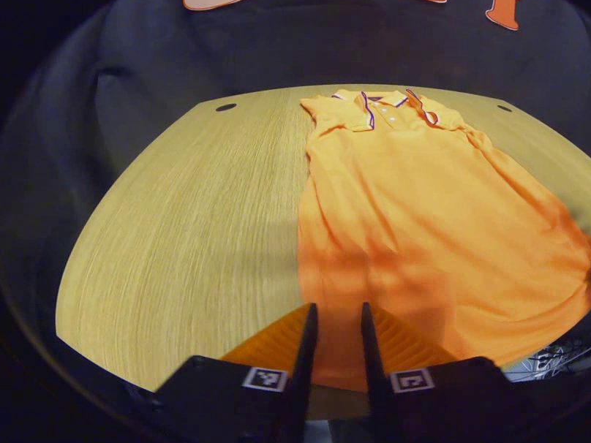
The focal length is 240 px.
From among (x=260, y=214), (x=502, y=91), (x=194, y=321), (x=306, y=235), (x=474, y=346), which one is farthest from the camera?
(x=502, y=91)

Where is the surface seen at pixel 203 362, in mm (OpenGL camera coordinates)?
(-41, -65, -74)

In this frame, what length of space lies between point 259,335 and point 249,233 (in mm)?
122

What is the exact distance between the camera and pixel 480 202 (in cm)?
19.1

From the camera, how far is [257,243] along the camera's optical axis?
0.207 metres

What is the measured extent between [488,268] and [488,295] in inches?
1.12

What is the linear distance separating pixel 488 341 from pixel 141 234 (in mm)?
352

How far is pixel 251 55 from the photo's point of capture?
509 millimetres

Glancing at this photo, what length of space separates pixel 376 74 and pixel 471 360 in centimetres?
76.9

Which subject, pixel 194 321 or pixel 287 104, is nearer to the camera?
pixel 194 321

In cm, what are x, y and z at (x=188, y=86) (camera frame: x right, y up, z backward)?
(-36.4, 46.6, -56.7)

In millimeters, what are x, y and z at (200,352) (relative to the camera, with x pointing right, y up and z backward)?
(-77, -111, -140)

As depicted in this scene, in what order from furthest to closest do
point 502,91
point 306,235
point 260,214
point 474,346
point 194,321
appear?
point 502,91
point 260,214
point 306,235
point 194,321
point 474,346

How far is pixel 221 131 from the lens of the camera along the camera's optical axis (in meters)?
0.406

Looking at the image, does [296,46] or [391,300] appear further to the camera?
[296,46]

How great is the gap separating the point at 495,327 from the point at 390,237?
4.98 inches

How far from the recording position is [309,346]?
0.332ft

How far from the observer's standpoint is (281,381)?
6.5 centimetres

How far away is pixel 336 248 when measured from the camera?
190 mm

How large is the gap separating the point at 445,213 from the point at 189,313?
0.251 metres

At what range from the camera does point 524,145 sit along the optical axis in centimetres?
26.6

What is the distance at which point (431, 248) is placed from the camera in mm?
169

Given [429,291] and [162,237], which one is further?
[162,237]
